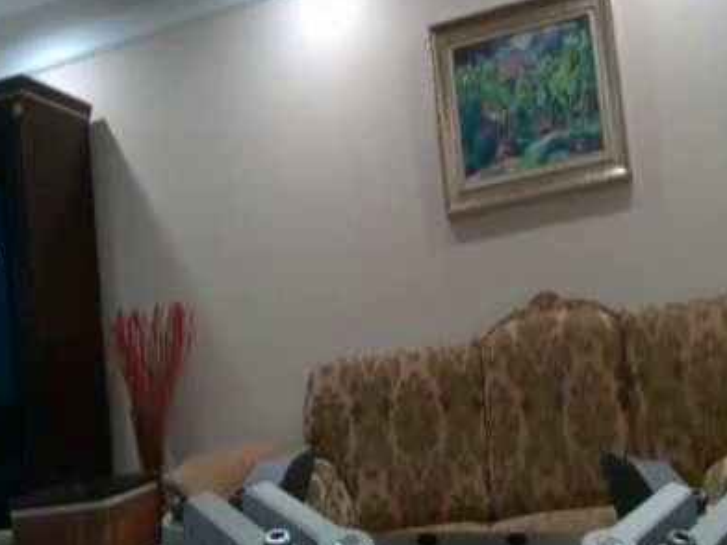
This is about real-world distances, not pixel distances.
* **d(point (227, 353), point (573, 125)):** 70.9 in.
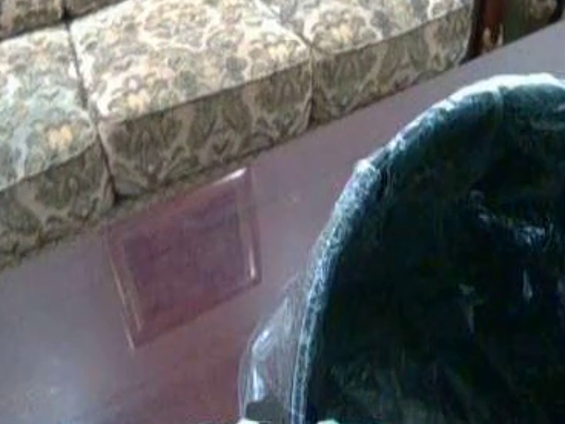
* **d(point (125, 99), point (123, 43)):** 9.2 in.
